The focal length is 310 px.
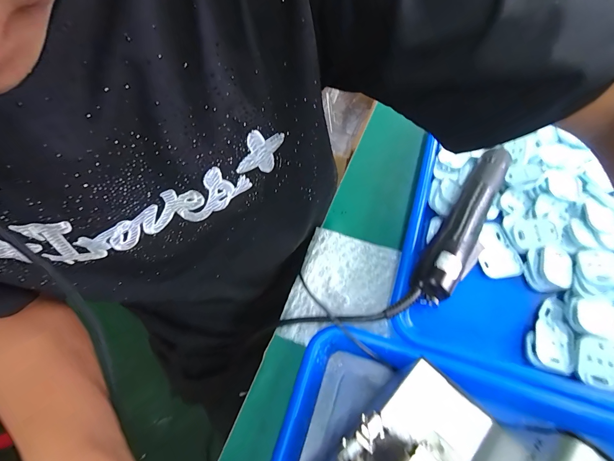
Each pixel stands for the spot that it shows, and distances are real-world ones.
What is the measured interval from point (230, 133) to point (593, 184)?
0.382 metres

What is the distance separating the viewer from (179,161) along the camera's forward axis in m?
0.186

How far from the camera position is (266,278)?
13.95 inches

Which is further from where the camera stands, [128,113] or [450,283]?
[450,283]

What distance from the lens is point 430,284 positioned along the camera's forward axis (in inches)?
10.68

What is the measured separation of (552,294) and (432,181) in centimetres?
16.0

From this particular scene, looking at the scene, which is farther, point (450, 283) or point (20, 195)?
point (450, 283)

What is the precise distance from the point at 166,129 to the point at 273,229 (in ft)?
0.484

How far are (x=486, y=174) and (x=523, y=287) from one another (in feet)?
0.398

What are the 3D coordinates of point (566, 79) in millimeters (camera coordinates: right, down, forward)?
(124, -72, 147)

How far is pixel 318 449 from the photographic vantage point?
256mm

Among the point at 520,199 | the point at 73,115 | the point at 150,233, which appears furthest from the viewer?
the point at 520,199

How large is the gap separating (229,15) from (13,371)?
0.997ft

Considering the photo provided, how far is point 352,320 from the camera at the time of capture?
268 millimetres

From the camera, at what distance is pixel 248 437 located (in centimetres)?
26.7

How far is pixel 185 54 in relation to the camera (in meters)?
0.151

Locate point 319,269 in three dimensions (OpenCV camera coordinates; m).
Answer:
(0.013, 0.041, 0.328)

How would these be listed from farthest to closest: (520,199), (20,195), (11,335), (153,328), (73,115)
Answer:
(153,328)
(520,199)
(11,335)
(20,195)
(73,115)

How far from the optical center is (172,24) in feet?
0.473

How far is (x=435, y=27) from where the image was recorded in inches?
5.94

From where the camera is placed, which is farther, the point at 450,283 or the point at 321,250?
the point at 321,250

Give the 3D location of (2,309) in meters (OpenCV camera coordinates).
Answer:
(-0.259, 0.067, 0.262)

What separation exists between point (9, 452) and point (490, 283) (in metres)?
1.424
